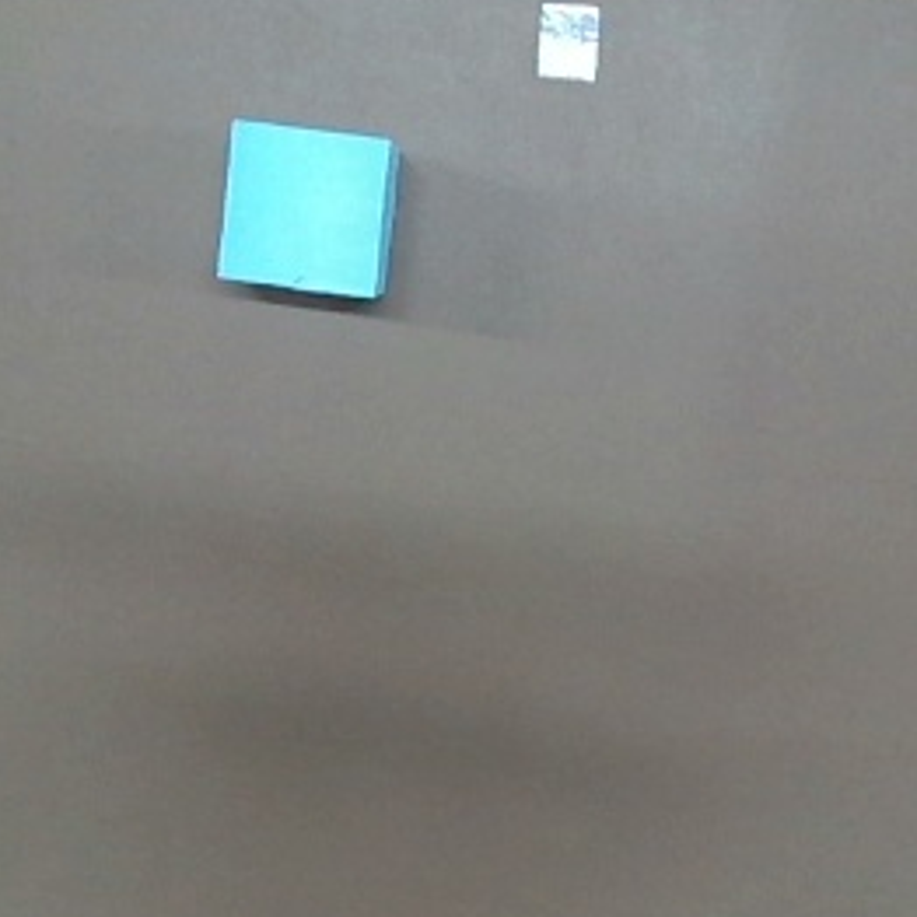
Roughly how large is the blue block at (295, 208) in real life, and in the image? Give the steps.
Physical size ≈ 6.5 cm
Edges: (226, 200), (389, 220)
Size in the image = √((389 − 226)² + (220 − 200)²) = 164 px
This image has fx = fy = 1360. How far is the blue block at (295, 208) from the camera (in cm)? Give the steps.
Depth = focal length × physical size ÷ size in the image = 1360 × 6.5 ÷ 164 = 53.9 cm
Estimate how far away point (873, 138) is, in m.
0.566
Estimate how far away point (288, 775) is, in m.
0.613
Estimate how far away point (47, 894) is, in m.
0.622
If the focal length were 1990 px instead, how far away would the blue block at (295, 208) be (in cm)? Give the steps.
Depth = focal length × physical size ÷ size in the image = 1990 × 6.5 ÷ 164 = 78.9 cm
